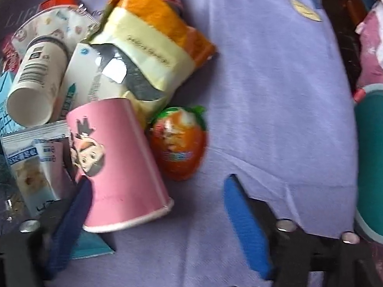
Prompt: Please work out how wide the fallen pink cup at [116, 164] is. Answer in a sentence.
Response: The fallen pink cup at [116, 164] measures 2.1 in across.

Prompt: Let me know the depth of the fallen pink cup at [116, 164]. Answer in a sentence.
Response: The fallen pink cup at [116, 164] has a depth from the camera of 5.7 in.

